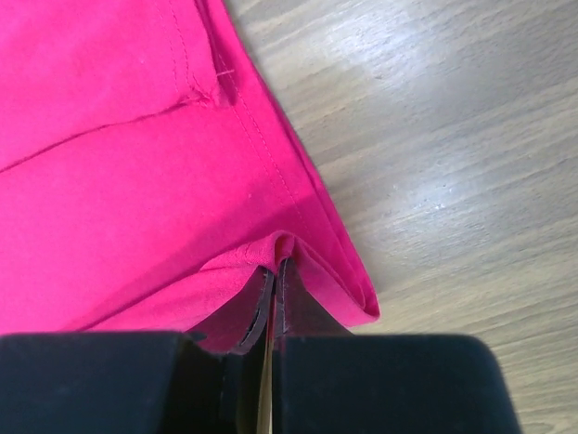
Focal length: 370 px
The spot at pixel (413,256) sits 8 in from the camera.
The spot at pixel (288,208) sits 8 in from the camera.
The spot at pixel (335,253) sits 8 in from the camera.
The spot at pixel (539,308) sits 8 in from the camera.
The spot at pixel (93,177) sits 8 in from the camera.
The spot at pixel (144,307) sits 9 in from the camera.
